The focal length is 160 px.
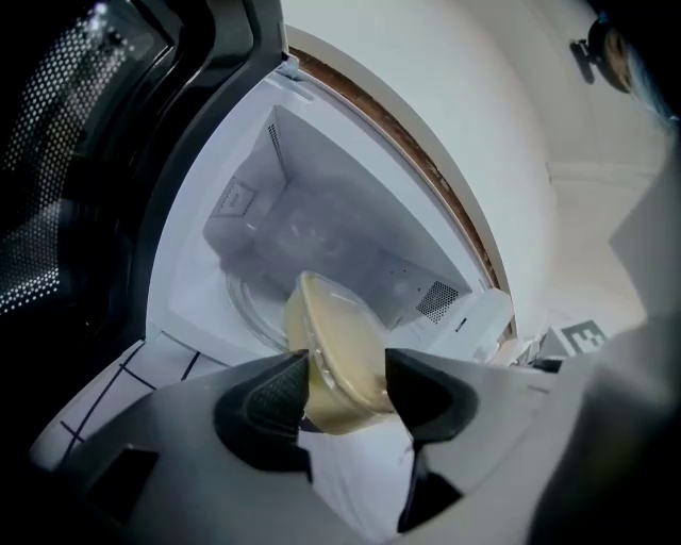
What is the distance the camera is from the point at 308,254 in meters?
0.379

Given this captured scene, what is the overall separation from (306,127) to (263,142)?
4.2cm

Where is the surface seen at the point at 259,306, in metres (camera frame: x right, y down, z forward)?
(-0.098, 0.041, 0.175)

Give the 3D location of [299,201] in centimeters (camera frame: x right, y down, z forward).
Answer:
(-9.5, -15.7, 33.5)

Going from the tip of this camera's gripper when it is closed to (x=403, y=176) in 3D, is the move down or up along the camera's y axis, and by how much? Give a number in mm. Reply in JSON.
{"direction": "up", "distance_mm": 128}

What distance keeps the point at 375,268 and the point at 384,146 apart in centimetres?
31.7

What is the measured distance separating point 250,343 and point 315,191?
11.02 inches

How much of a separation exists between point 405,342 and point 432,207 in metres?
0.196

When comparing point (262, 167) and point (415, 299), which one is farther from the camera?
point (415, 299)

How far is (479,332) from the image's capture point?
0.175 meters

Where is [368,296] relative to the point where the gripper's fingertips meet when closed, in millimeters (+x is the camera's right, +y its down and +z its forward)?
(53, 3, 251)

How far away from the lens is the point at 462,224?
70.6cm

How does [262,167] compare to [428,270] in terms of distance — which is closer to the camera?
[262,167]

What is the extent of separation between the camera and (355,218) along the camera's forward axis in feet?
1.162

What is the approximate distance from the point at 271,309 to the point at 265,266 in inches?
5.77

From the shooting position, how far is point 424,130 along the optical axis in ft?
1.372

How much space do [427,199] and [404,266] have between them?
20.7 cm

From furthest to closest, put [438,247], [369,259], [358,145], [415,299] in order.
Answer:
[369,259] → [415,299] → [438,247] → [358,145]

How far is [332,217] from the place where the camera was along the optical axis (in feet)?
1.191

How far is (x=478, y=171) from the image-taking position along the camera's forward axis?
1.593 ft

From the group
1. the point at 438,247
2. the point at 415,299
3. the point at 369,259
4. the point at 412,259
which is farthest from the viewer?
the point at 369,259

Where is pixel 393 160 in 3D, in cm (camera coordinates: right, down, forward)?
(3.8, -8.4, 10.3)

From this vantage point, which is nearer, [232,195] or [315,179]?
[232,195]

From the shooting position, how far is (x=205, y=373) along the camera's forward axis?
0.368ft

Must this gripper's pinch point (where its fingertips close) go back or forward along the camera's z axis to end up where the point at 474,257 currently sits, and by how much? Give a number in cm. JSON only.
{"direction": "forward", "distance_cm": 4.7}

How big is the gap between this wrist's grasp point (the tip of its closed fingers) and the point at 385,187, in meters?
0.119

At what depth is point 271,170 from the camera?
0.614ft
